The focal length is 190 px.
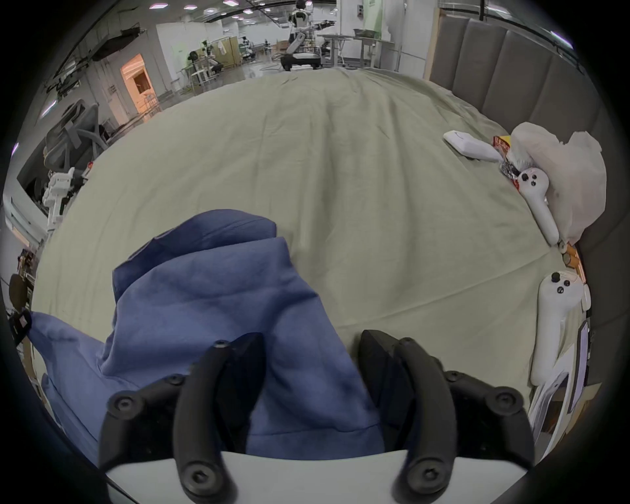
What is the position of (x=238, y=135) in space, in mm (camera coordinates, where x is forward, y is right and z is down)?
(206, -104, -159)

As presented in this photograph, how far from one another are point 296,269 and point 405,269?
0.237ft

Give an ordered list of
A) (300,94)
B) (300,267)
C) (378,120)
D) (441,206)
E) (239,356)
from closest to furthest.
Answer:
(239,356)
(300,267)
(441,206)
(378,120)
(300,94)

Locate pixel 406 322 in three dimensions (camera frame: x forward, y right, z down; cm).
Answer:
(10.2, 5.6, 4.3)

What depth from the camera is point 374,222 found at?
132 millimetres

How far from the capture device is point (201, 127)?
0.792 feet

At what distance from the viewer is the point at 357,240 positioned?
127mm

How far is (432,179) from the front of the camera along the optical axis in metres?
0.154

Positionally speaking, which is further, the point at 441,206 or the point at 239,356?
the point at 441,206

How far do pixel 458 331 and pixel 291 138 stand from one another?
24.2cm

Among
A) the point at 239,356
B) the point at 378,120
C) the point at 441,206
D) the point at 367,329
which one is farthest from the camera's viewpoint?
the point at 378,120

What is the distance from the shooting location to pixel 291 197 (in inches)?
5.77

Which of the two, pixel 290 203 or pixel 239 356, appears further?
pixel 290 203

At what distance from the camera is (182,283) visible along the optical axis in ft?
0.332

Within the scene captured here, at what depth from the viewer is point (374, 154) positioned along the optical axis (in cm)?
17.0

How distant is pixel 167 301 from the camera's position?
10.3cm

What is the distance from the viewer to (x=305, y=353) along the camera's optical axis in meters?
0.097

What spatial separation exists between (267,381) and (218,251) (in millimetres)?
89

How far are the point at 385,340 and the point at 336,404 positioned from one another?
0.154 feet

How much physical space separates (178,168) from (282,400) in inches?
10.71

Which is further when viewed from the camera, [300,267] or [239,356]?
[300,267]

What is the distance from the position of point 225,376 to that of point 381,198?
0.512 ft

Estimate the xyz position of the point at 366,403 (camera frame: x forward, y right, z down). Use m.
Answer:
(0.083, 0.030, 0.089)
